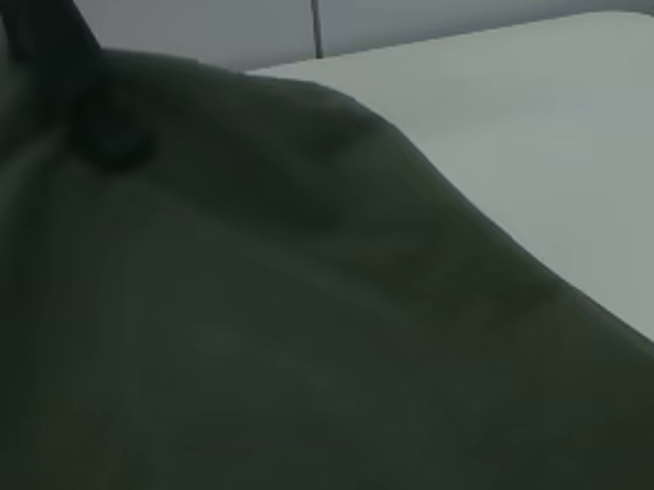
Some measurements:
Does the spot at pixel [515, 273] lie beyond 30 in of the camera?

no

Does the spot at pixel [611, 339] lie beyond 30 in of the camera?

no

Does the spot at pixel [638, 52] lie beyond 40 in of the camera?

no

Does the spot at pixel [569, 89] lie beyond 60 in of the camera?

no

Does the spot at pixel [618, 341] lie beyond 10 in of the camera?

yes

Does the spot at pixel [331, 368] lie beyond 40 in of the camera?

no

